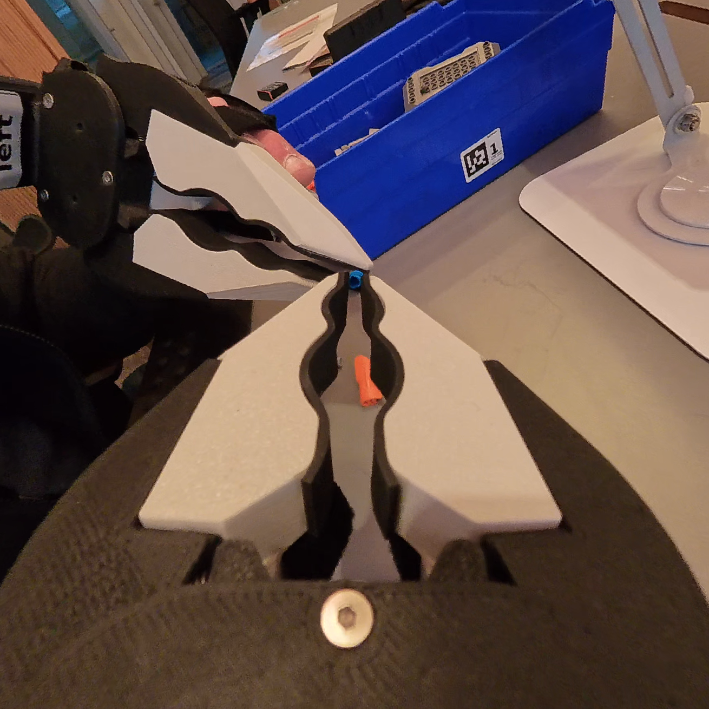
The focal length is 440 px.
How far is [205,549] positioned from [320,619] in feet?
0.065

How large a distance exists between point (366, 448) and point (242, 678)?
0.225m

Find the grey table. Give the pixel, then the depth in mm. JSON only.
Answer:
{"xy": [621, 446], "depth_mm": 215}

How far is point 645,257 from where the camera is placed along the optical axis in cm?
26.8

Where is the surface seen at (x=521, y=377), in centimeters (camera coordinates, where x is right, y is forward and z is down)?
(9.8, 25.8, 1.2)

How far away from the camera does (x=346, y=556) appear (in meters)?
0.237

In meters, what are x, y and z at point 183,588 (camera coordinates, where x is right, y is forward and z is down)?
(-0.021, 0.055, 0.028)

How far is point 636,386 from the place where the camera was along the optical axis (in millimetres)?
228

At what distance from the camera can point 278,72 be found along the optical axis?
81.9 cm

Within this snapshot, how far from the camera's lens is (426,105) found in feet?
0.980

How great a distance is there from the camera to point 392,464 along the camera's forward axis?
74 millimetres

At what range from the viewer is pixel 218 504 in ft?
0.222

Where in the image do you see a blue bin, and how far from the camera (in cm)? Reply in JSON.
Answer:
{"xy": [424, 159], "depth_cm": 33.1}

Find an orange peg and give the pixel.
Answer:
(365, 381)

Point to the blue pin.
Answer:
(354, 280)

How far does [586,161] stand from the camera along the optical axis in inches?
13.52
